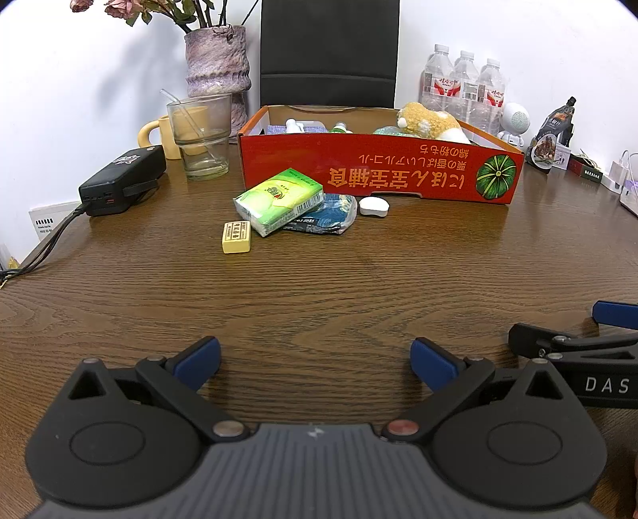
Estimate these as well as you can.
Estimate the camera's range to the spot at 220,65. 0.43 m
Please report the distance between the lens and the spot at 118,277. 0.20 m
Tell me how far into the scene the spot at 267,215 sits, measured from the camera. 0.23 m
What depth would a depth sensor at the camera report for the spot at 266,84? 0.47 m
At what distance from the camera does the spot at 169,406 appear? 0.07 m
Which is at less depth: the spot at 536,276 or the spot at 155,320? the spot at 155,320
